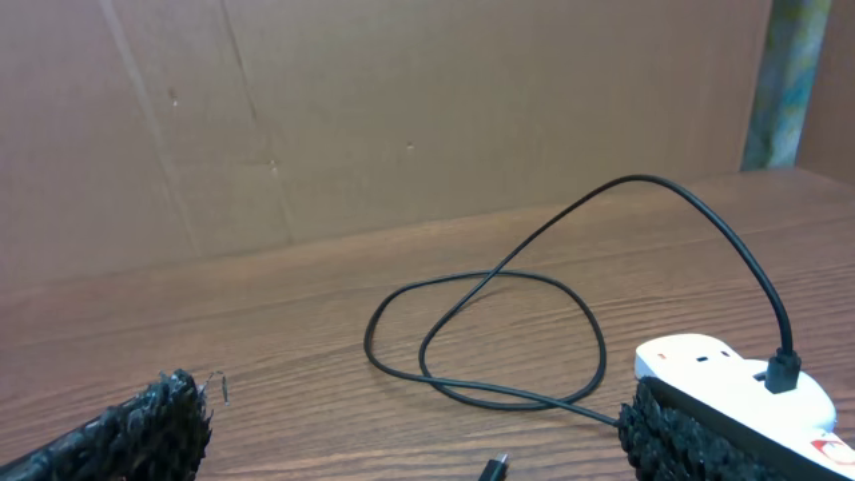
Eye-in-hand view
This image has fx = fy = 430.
Q1. What's the lateral misalignment of the black plug at (784,365) relative to the jaws? Reply in plain English.
A1. The lateral move that lines the hand up with the black plug at (784,365) is 12.5 cm right.

Q2. would 2.6 cm of forward travel leave the gripper short of the black plug at (784,365)
Yes or no?
A2. Yes.

